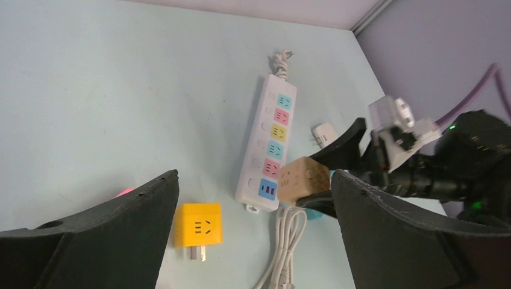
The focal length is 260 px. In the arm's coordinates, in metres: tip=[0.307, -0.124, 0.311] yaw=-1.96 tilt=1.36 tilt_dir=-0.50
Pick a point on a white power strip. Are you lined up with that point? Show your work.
White power strip: pixel (270, 133)
Where the gripper would land if lowered straight down: (169, 237)
Error right in the picture ≈ 0.166 m
Error up in the picture ≈ 0.204 m
Picture right, in the arm's axes = (cos(yaw), sin(yaw)) = (cos(-1.96), sin(-1.96)) = (-0.379, -0.925)
Picture up, in the arm's axes = (-sin(yaw), cos(yaw)) = (0.925, -0.379)
Move = error right * picture right + error up * picture up = 0.166 * (-0.379, -0.925) + 0.204 * (0.925, -0.379) = (0.126, -0.231) m
Target = tip + move = (0.307, -0.124) + (0.126, -0.231) = (0.433, -0.355) m
Length of the move = sqrt(0.126^2 + (-0.231)^2) = 0.263 m
Lined up (within 0.02 m)? 0.263 >= 0.02, so no
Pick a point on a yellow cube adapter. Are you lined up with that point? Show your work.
Yellow cube adapter: pixel (197, 217)
Where the gripper would land if lowered straight down: (169, 237)
Error right in the picture ≈ 0.028 m
Error up in the picture ≈ 0.023 m
Picture right, in the arm's axes = (cos(yaw), sin(yaw)) = (cos(-1.96), sin(-1.96)) = (-0.379, -0.925)
Picture up, in the arm's axes = (-sin(yaw), cos(yaw)) = (0.925, -0.379)
Move = error right * picture right + error up * picture up = 0.028 * (-0.379, -0.925) + 0.023 * (0.925, -0.379) = (0.011, -0.035) m
Target = tip + move = (0.307, -0.124) + (0.011, -0.035) = (0.318, -0.159) m
Length of the move = sqrt(0.011^2 + (-0.035)^2) = 0.037 m
Lined up (within 0.02 m)? 0.037 >= 0.02, so no
